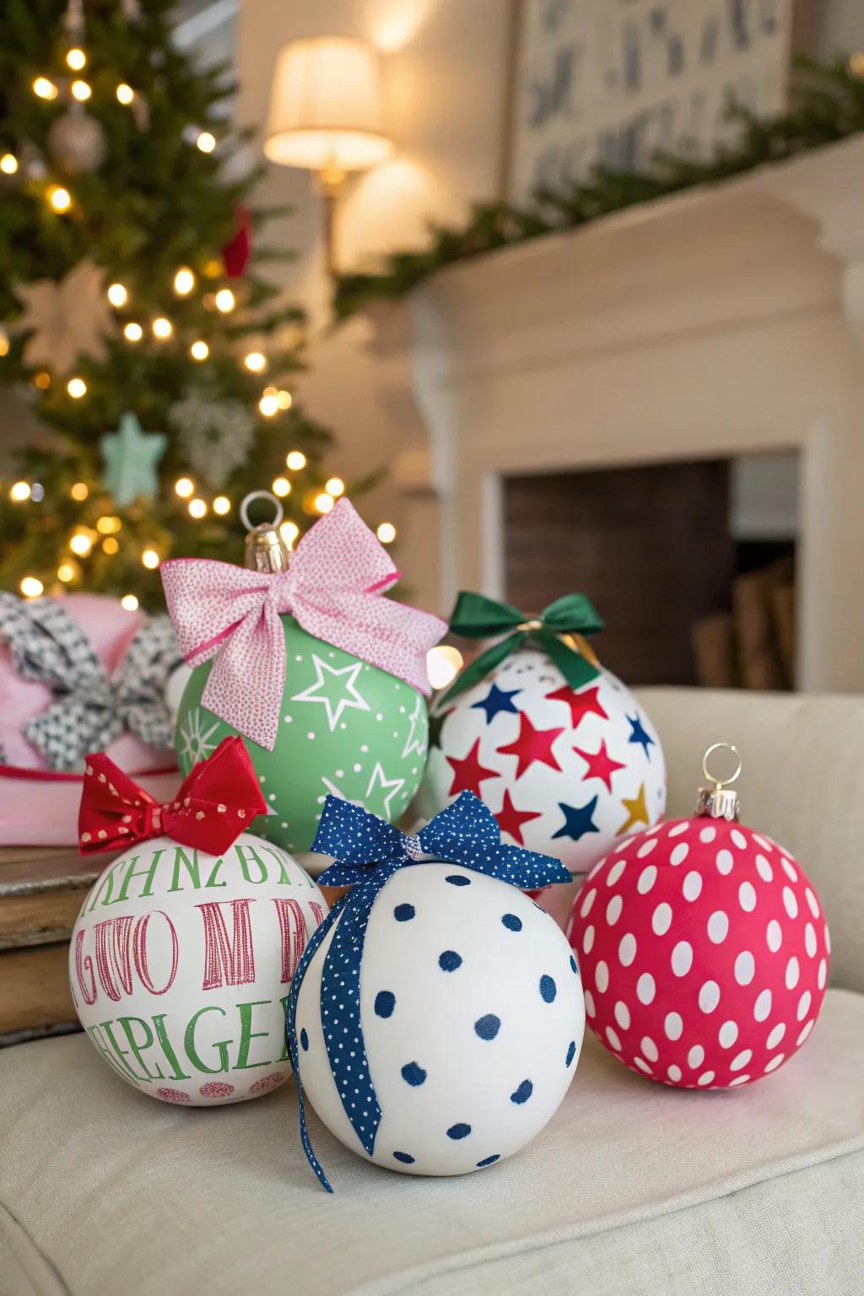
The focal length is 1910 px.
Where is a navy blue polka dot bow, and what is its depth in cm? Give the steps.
Position in the image: (365, 882)
Endpoints: (307, 1158), (462, 792)
Size in pixels = √((462 - 307)² + (1158 - 792)²) = 397 px
Real size ≈ 14.0 cm
Depth = focal length · real size / size in pixels = 1910 · 14.0 / 397 = 67.4 cm
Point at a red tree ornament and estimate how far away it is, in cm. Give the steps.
Position in the image: (702, 949)
Endpoints: (708, 752), (710, 1086)
Size in pixels = √((710 - 708)² + (1086 - 752)²) = 334 px
Real size ≈ 12.3 cm
Depth = focal length · real size / size in pixels = 1910 · 12.3 / 334 = 70.3 cm
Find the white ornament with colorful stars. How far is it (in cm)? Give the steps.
Position in the image: (549, 759)
Endpoints: (433, 720), (663, 798)
Size in pixels = √((663 - 433)² + (798 - 720)²) = 243 px
Real size ≈ 10.2 cm
Depth = focal length · real size / size in pixels = 1910 · 10.2 / 243 = 80.2 cm
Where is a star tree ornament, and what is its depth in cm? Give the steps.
Position in the image: (305, 670)
Endpoints: (247, 499), (387, 818)
Size in pixels = √((387 - 247)² + (818 - 499)²) = 348 px
Real size ≈ 13.8 cm
Depth = focal length · real size / size in pixels = 1910 · 13.8 / 348 = 75.7 cm
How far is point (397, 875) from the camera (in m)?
0.66
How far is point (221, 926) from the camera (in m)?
0.68
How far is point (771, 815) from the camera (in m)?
0.93
